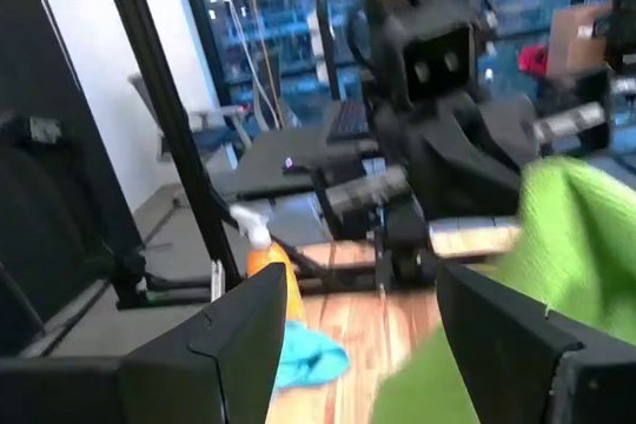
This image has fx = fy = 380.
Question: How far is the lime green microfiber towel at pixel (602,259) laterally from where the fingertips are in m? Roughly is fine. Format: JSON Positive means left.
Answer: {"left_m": -0.10}

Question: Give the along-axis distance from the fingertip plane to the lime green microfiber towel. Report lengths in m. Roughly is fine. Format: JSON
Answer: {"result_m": 0.05}

